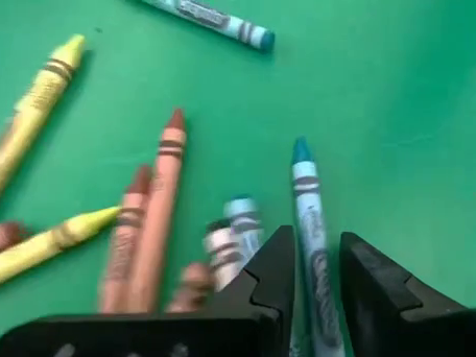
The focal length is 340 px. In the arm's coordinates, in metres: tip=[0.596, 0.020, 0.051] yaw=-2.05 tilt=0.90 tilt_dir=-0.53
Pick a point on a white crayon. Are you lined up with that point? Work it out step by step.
White crayon: pixel (222, 251)
Spot straight below the gripper: (317, 246)
Gap right in the picture: about -0.030 m
Gap up in the picture: about -0.002 m
Picture right, in the arm's axes = (cos(yaw), sin(yaw)) = (cos(-2.05), sin(-2.05)) = (-0.461, -0.887)
Picture up, in the arm's axes = (-sin(yaw), cos(yaw)) = (0.887, -0.461)
Move = gap right * picture right + gap up * picture up = -0.030 * (-0.461, -0.887) + (-0.002) * (0.887, -0.461) = (0.012, 0.028) m
Target = tip + move = (0.596, 0.020) + (0.012, 0.028) = (0.608, 0.048) m
Distance to move = sqrt(0.012^2 + 0.028^2) = 0.030 m
Lined up (within 0.02 m)? 0.030 >= 0.02, so no
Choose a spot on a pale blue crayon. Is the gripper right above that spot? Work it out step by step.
Pale blue crayon: pixel (244, 221)
Spot straight below the gripper: (317, 246)
Gap right in the picture: about -0.024 m
Gap up in the picture: about 0.008 m
Picture right, in the arm's axes = (cos(yaw), sin(yaw)) = (cos(-2.05), sin(-2.05)) = (-0.461, -0.887)
Picture up, in the arm's axes = (-sin(yaw), cos(yaw)) = (0.887, -0.461)
Move = gap right * picture right + gap up * picture up = -0.024 * (-0.461, -0.887) + 0.008 * (0.887, -0.461) = (0.018, 0.018) m
Target = tip + move = (0.596, 0.020) + (0.018, 0.018) = (0.614, 0.038) m
Distance to move = sqrt(0.018^2 + 0.018^2) = 0.025 m
Lined up (within 0.02 m)? 0.025 >= 0.02, so no
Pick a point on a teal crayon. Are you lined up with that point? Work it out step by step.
Teal crayon: pixel (212, 21)
Spot straight below the gripper: (317, 246)
Gap right in the picture: about -0.044 m
Gap up in the picture: about 0.098 m
Picture right, in the arm's axes = (cos(yaw), sin(yaw)) = (cos(-2.05), sin(-2.05)) = (-0.461, -0.887)
Picture up, in the arm's axes = (-sin(yaw), cos(yaw)) = (0.887, -0.461)
Move = gap right * picture right + gap up * picture up = -0.044 * (-0.461, -0.887) + 0.098 * (0.887, -0.461) = (0.107, -0.006) m
Target = tip + move = (0.596, 0.020) + (0.107, -0.006) = (0.703, 0.014) m
Distance to move = sqrt(0.107^2 + (-0.006)^2) = 0.107 m
Lined up (within 0.02 m)? 0.107 >= 0.02, so no
